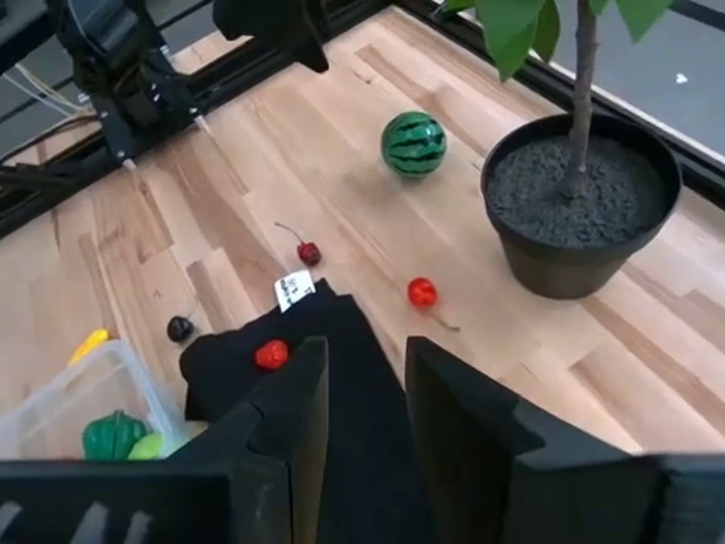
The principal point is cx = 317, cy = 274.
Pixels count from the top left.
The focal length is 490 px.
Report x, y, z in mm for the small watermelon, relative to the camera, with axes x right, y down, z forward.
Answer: (79, -125, 450)
